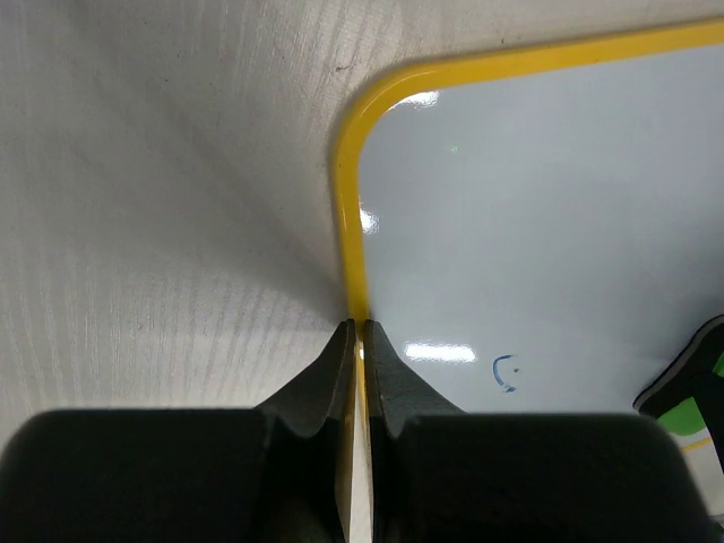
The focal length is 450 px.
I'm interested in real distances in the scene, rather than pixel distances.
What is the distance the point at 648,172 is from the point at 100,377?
0.193 meters

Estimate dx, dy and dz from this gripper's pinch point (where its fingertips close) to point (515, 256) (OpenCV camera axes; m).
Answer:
(0.055, -0.025, 0.007)

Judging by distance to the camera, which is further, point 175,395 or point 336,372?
point 175,395

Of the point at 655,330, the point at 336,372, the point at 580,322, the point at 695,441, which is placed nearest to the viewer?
the point at 336,372

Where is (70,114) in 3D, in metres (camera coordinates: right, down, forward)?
(-0.065, -0.036, 0.097)

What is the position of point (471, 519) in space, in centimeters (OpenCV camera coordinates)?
(0.7, 1.6, 2.9)

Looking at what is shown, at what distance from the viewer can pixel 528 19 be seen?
0.112 meters

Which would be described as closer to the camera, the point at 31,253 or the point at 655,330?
the point at 31,253

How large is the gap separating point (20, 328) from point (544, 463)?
0.141 metres

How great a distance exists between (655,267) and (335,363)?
0.498ft

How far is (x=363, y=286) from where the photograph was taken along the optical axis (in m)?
0.145

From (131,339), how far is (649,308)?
0.209m

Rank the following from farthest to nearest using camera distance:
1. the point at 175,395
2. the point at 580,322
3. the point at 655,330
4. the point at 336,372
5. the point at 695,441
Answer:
1. the point at 695,441
2. the point at 655,330
3. the point at 580,322
4. the point at 175,395
5. the point at 336,372

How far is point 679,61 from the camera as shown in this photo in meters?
0.130

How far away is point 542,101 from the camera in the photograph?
0.125 m

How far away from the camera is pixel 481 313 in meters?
0.168

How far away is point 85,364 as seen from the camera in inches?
5.26

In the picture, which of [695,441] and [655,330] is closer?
[655,330]

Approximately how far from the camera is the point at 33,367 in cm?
12.9

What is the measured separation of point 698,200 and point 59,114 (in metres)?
0.206

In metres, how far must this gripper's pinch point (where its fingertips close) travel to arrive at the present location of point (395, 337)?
0.018

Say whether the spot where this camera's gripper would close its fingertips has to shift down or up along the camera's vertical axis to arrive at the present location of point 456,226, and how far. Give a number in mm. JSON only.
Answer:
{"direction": "up", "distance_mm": 34}

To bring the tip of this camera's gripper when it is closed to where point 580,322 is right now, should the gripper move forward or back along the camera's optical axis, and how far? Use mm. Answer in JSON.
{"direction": "forward", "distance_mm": 39}

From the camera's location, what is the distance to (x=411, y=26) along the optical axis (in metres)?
0.105

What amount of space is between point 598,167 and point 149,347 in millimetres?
154

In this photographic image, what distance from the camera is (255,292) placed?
0.445ft

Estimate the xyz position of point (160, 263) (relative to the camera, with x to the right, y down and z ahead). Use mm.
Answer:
(-57, -4, 122)
